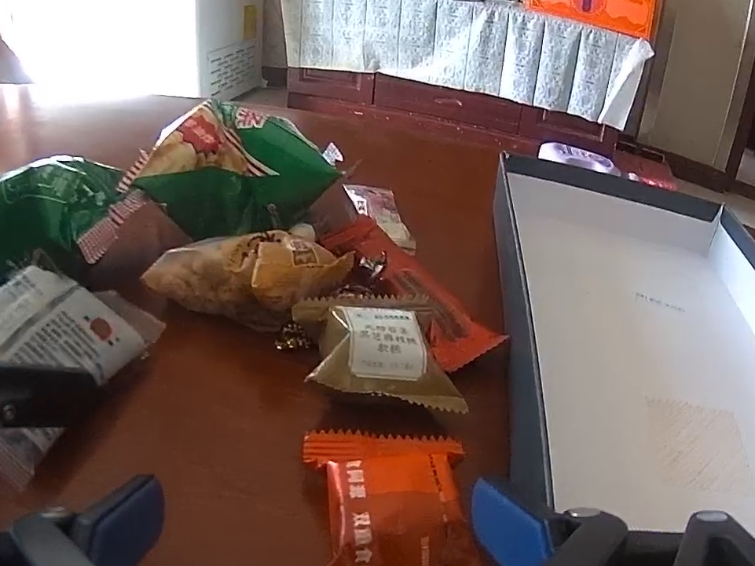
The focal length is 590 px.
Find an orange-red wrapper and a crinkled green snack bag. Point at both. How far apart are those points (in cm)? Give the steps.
Orange-red wrapper: at (459, 337), depth ≈ 25.0 cm
Crinkled green snack bag: at (229, 167), depth ≈ 30.4 cm
Difference in the image plane ≈ 14.4 cm
Depth difference = 30.4 − 25.0 = 5.4 cm
Straight-line distance = √(difference in the image plane² + depth difference²) = √(14.4² + 5.4²) = 15.4 cm
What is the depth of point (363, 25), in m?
1.774
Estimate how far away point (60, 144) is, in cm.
47.5
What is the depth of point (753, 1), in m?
1.423
